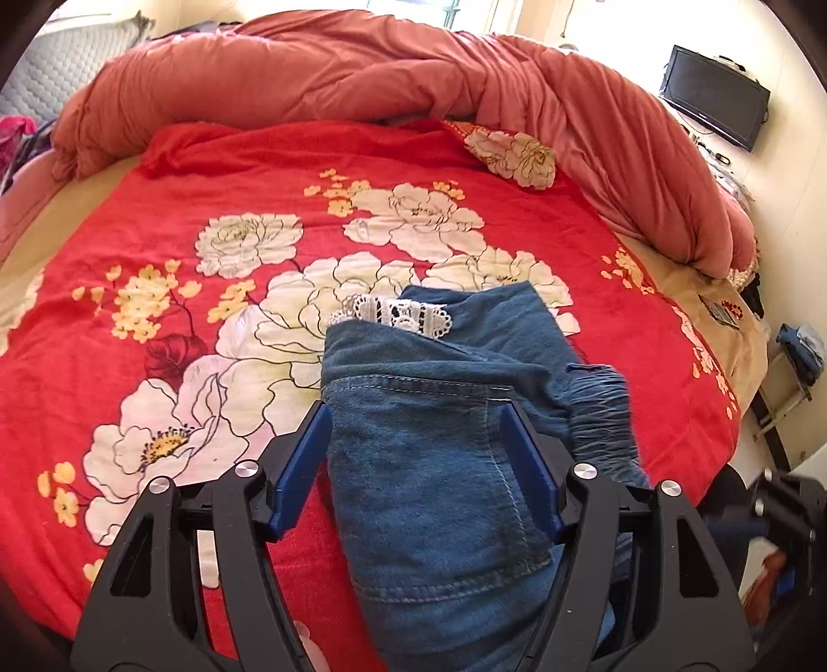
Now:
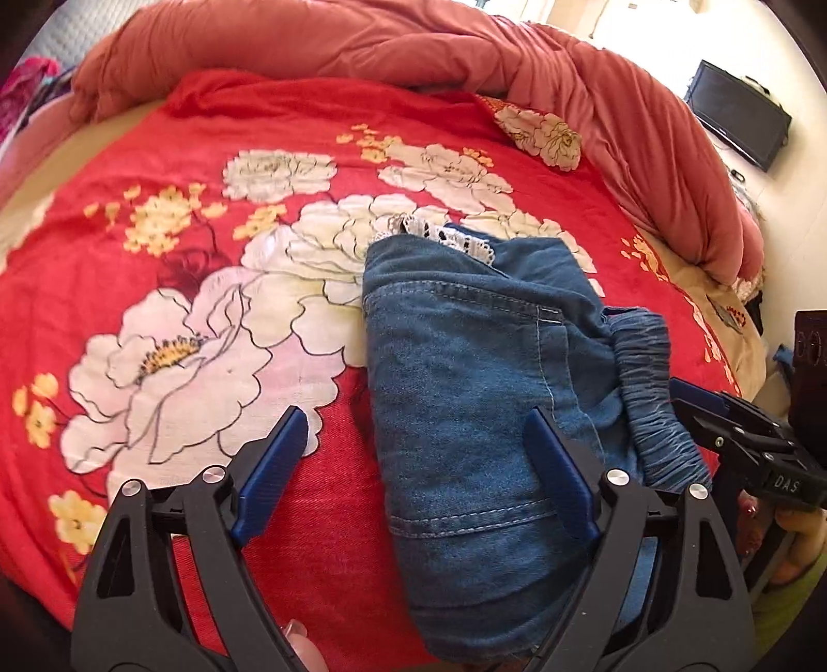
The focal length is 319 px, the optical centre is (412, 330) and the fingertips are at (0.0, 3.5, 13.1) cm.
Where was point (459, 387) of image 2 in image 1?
[401, 478]
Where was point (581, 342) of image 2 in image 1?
[533, 419]
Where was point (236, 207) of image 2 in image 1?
[209, 283]
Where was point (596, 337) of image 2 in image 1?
[552, 408]
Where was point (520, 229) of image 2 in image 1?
[489, 271]
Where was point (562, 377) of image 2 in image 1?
[511, 455]
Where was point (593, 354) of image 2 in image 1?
[546, 430]
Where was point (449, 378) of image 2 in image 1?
[391, 471]
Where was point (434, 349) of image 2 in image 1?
[378, 445]
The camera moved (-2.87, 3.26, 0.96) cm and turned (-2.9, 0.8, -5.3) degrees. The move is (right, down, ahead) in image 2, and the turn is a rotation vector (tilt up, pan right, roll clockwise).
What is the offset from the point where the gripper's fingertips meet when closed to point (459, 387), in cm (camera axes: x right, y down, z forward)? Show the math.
Match in image 1: (401, 478)
Lens distortion: small
With the camera's turn undone = (401, 478) rotated by (2.9, -0.8, 5.3) degrees = (384, 457)
Disparity in x = 384 - 459 = -75 px
Pixels from centre = 384 - 412 = -28 px
Depth = (focal length * move right - pixels from centre * move ahead) / disparity = (319 * (-2.87) - (-28) * 0.96) / (-75) = (-915.53 - (-26.88)) / (-75) = -888.65 / (-75) = 11.8 cm
Right of the camera = (x - centre x) * depth / focal length = (459 - 412) * 11.8 / 319 = 1.7 cm
Down from the camera = (y - centre y) * depth / focal length = (387 - 330) * 11.8 / 319 = 2.1 cm
Offset = (right, down, depth) - fingertips = (1.7, 2.1, 11.8) - (0.0, 3.5, 13.1) = (1.7, -1.4, -1.3) cm
Would the fingertips close on that exact spot? maybe
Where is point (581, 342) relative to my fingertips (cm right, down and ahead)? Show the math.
Match in image 1: (533, 419)
Lens distortion: too large to triangulate
Depth by eye ~ 13.0 cm
Right of the camera ~ 7.6 cm
Down from the camera ~ 0.5 cm
Offset = (right, down, depth) - fingertips = (7.6, 0.5, 13.0) - (0.0, 3.5, 13.1) = (7.6, -3.0, -0.1) cm
Would the fingertips close on that exact spot? no
